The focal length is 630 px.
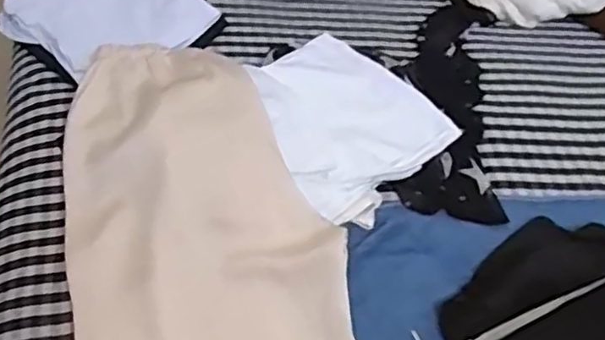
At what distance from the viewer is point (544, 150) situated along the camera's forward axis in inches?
38.81

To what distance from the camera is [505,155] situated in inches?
37.58

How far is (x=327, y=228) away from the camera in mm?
709

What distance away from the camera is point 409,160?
0.884 metres

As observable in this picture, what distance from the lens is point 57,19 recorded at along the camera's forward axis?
89.8 centimetres

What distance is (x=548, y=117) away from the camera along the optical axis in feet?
3.403

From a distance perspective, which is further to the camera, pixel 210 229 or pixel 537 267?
pixel 537 267

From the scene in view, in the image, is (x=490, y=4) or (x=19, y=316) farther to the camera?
(x=490, y=4)

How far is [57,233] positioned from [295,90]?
15.25 inches

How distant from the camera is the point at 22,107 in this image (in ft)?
2.759

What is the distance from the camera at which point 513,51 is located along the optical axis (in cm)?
112.6

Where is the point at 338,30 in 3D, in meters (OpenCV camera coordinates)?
(0.056, -0.232, 1.061)

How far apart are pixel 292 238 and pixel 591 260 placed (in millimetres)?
349

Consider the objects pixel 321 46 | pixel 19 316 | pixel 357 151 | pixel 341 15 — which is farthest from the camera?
pixel 341 15

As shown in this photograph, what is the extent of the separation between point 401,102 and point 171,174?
37.2 cm

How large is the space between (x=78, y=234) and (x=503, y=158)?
59.2 centimetres

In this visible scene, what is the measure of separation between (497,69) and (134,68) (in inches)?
23.18

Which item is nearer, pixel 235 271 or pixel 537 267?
pixel 235 271

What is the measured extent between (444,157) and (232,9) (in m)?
0.425

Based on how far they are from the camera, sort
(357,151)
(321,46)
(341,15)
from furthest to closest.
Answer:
1. (341,15)
2. (321,46)
3. (357,151)

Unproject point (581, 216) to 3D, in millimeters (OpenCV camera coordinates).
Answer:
(357, 56, 919)

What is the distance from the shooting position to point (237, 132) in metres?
0.760

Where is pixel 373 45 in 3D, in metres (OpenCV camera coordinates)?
(0.109, -0.202, 1.038)
